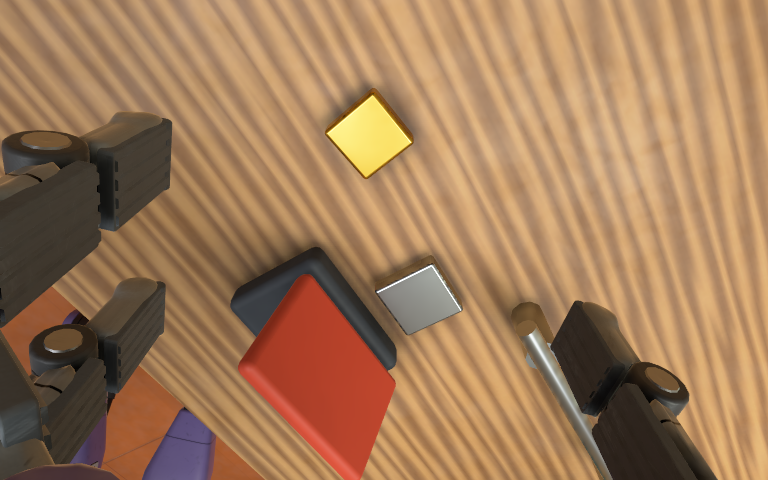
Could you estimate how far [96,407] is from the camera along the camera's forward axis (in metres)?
0.124

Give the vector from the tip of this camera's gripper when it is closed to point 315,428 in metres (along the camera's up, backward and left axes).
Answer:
(-0.112, -0.165, 0.042)

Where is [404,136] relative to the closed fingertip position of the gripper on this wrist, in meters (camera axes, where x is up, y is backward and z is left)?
(0.085, -0.178, -0.018)

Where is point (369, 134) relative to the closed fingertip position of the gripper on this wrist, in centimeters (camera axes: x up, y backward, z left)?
(8.6, -17.8, 0.7)

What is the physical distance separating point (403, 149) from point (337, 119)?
0.050m

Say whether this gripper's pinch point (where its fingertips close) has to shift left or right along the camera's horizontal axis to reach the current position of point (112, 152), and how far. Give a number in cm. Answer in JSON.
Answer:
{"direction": "left", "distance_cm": 5.5}

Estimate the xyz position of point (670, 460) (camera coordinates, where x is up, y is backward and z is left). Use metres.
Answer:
(-0.048, -0.104, -0.062)

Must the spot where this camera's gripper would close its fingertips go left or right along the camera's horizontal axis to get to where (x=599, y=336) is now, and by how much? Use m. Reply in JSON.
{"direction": "right", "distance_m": 0.066}

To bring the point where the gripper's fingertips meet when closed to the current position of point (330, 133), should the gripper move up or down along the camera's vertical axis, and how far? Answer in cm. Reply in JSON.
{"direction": "up", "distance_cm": 8.7}

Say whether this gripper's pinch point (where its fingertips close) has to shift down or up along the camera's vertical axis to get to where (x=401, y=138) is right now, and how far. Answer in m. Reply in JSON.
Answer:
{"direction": "up", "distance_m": 0.083}

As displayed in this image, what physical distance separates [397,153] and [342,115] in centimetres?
4.6

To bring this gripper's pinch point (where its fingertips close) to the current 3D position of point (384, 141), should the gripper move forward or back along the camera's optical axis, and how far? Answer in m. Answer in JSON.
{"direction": "forward", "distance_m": 0.180}

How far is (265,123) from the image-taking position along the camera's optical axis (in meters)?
0.347

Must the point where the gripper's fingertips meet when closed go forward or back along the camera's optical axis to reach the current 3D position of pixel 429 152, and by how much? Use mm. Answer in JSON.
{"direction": "forward", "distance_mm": 202}

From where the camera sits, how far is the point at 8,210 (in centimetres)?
7.7

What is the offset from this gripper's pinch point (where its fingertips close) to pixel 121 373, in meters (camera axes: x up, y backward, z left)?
(-0.024, 0.019, 0.070)

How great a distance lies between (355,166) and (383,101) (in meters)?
0.049

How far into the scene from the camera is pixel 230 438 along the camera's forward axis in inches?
19.97

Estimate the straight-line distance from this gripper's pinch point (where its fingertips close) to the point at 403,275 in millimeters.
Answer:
239

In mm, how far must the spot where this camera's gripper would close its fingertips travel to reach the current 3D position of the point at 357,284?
261
